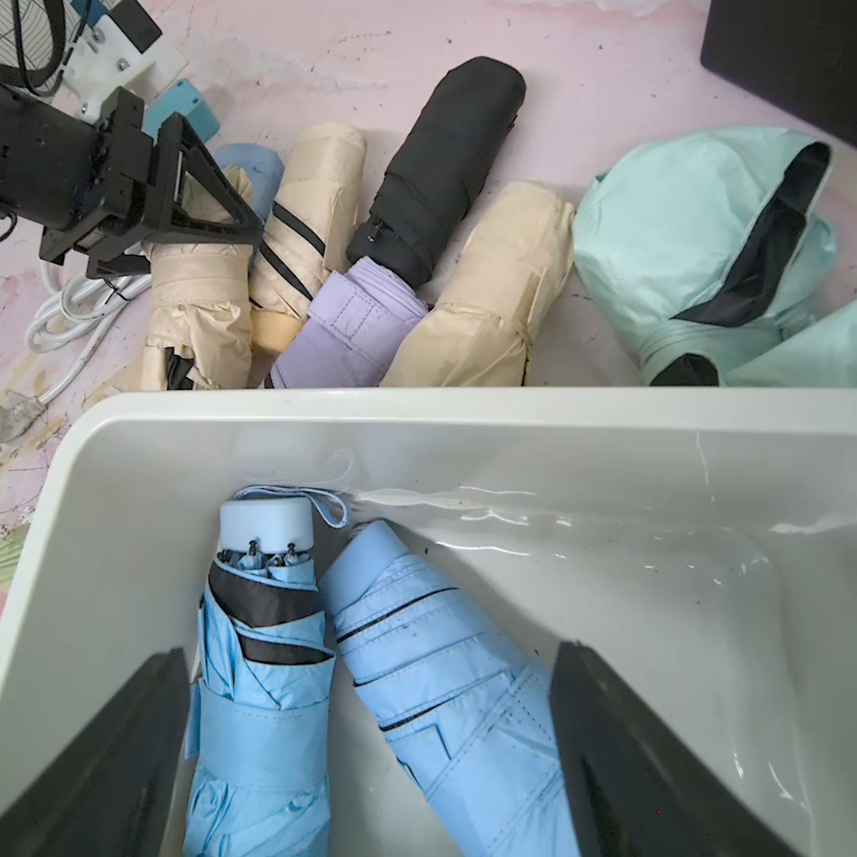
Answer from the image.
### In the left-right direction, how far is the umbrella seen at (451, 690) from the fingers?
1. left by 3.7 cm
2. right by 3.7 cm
2.

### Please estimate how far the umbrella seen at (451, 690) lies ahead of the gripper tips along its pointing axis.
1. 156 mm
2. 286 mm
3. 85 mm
3.

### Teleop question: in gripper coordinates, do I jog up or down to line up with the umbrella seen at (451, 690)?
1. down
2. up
1.

